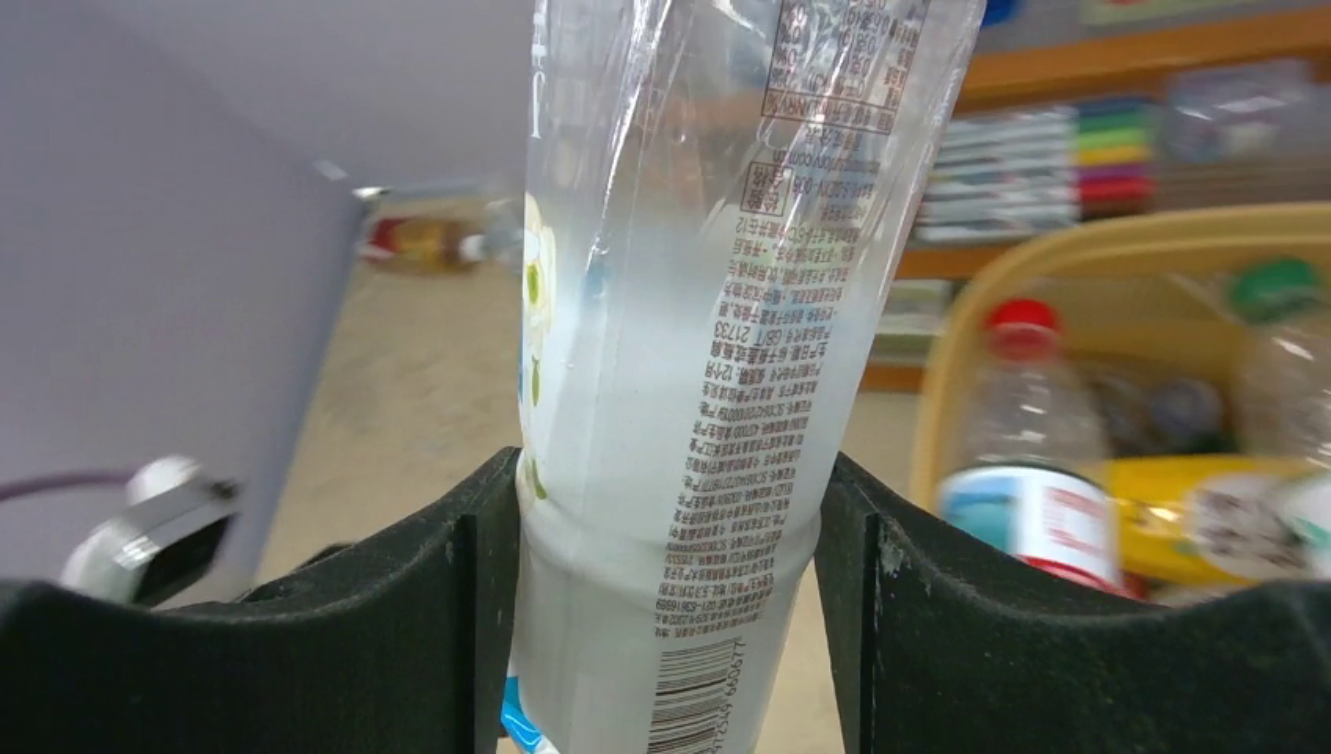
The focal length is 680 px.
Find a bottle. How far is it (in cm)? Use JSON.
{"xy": [1024, 498], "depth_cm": 24.5}
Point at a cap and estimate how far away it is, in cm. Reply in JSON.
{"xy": [1278, 286], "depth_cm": 29.0}
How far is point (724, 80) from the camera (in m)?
0.081
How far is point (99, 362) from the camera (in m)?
0.722
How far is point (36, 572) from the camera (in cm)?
68.2
